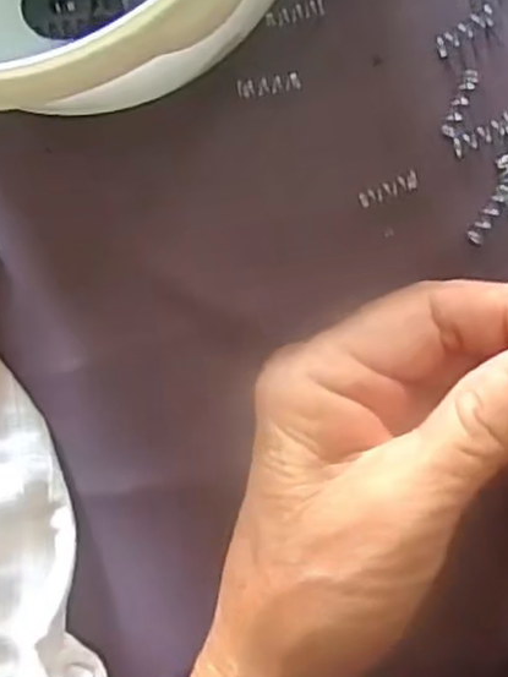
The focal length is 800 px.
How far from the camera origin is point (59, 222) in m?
0.254

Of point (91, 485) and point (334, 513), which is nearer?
point (334, 513)

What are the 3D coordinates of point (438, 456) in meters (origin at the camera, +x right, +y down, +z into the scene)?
(0.043, 0.027, 0.185)

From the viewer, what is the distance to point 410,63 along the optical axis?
23.7 centimetres

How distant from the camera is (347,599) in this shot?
0.608 feet

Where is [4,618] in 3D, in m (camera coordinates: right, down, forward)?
(-0.079, 0.089, 0.261)

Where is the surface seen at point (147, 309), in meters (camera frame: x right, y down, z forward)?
(-0.033, -0.009, 0.250)

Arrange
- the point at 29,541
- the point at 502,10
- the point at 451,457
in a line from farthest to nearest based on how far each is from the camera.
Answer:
the point at 29,541
the point at 502,10
the point at 451,457

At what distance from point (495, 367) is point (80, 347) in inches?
5.23

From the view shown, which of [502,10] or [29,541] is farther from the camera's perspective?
[29,541]

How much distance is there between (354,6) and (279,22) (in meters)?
0.023

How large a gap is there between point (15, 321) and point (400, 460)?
139 millimetres

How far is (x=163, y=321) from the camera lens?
249mm

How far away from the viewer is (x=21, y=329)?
0.263m

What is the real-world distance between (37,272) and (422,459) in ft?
0.460

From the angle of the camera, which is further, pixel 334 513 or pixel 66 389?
pixel 66 389

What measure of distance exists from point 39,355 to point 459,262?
13.6 centimetres

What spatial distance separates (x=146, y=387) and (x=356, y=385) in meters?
0.082

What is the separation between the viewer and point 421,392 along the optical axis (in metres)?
0.209

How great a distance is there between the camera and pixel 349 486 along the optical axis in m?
0.190

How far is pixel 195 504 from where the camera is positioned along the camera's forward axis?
0.249 meters

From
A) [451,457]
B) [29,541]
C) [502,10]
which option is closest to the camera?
[451,457]

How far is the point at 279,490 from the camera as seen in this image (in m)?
0.195
